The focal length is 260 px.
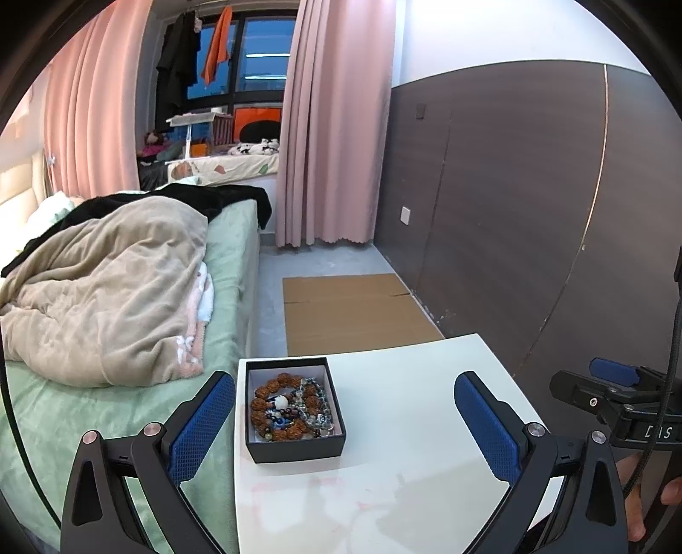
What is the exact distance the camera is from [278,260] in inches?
64.09

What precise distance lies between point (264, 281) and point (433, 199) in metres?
0.99

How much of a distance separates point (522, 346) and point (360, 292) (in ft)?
2.88

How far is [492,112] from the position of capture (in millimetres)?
665

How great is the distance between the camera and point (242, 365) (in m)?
0.37

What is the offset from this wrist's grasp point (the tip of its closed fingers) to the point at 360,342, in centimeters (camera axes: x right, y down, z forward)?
(7.2, 15.9, 95.0)

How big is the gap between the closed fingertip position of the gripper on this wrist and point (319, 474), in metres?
0.21

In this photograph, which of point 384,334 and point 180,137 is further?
point 180,137

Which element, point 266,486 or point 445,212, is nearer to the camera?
point 266,486

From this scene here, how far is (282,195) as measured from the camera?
4.930 ft

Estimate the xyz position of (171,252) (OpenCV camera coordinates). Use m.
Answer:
(-0.409, -0.104, 0.525)

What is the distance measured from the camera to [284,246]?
1.82 m

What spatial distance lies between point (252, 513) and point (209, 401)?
0.22 metres

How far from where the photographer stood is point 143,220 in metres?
0.49

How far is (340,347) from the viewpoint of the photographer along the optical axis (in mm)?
1051

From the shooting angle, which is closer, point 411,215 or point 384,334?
point 384,334

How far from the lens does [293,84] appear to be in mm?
1119

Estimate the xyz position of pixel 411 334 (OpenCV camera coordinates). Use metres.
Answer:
(0.307, 0.171, 1.143)

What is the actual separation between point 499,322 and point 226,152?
2.19 metres

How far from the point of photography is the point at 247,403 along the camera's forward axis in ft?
0.87

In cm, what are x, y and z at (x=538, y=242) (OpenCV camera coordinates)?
(58.5, -16.2, 61.6)

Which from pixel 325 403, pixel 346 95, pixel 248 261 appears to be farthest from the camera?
pixel 346 95

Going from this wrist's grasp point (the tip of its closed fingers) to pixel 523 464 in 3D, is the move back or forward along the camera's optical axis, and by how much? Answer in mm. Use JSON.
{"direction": "back", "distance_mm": 79}

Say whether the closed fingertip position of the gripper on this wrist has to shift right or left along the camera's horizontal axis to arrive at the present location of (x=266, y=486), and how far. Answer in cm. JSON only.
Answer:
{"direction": "left", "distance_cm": 8.5}

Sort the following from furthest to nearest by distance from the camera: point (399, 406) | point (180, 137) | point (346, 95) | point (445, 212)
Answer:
1. point (180, 137)
2. point (346, 95)
3. point (445, 212)
4. point (399, 406)

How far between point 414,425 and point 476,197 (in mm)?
881

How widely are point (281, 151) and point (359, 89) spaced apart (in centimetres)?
63.7
